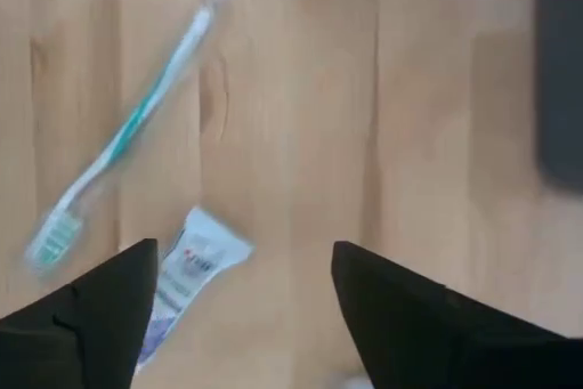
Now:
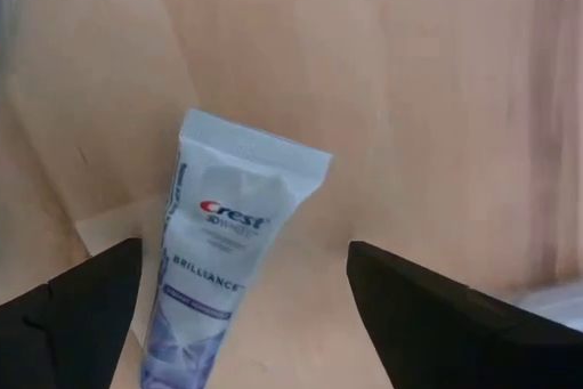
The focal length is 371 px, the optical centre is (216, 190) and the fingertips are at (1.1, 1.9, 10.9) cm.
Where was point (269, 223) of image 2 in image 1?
[213, 268]
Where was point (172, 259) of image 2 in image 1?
[163, 273]
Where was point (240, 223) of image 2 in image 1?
[200, 265]
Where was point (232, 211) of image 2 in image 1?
[198, 258]
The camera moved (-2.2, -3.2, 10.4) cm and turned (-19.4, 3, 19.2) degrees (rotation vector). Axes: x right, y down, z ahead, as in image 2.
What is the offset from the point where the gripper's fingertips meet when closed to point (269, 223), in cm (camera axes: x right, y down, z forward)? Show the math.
Same point in image 1: (213, 268)
Lens distortion: small
Corrected for the turn = (213, 268) rotated by (19.4, -3, -19.2) degrees = (199, 143)
Shift in y = 143 - 223 = -80 px
Pixels from centre = 143 - 190 = -47 px
Depth = (focal length * move down - pixels from centre * move ahead) / shift = (371 * (-3.2) - (-47) * 10.4) / (-80) = (-1187.2 - (-488.8)) / (-80) = -698.4 / (-80) = 8.7 cm
Right of the camera = (x - centre x) * depth / focal length = (269 - 216) * 8.7 / 371 = 1.2 cm
Down from the camera = (y - centre y) * depth / focal length = (223 - 190) * 8.7 / 371 = 0.8 cm
From the fingertips = (right, down, depth) - fingertips = (1.2, 0.8, 8.7) - (1.1, 1.9, 10.9) = (0.1, -1.1, -2.2) cm
Would closing now pinch that exact spot? maybe
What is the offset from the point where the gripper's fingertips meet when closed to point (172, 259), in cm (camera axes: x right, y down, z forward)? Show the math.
Same point in image 1: (163, 273)
Lens distortion: small
Corrected for the turn = (163, 273) rotated by (19.4, -3, -19.2) degrees = (154, 164)
Shift in y = 164 - 259 = -95 px
Pixels from centre = 164 - 190 = -26 px
Depth = (focal length * move down - pixels from centre * move ahead) / shift = (371 * (-3.2) - (-26) * 10.4) / (-95) = (-1187.2 - (-270.4)) / (-95) = -916.8 / (-95) = 9.7 cm
Right of the camera = (x - centre x) * depth / focal length = (172 - 216) * 9.7 / 371 = -1.2 cm
Down from the camera = (y - centre y) * depth / focal length = (259 - 190) * 9.7 / 371 = 1.8 cm
From the fingertips = (right, down, depth) - fingertips = (-1.2, 1.8, 9.7) - (1.1, 1.9, 10.9) = (-2.3, -0.1, -1.2) cm
Would closing now pinch that exact spot? maybe
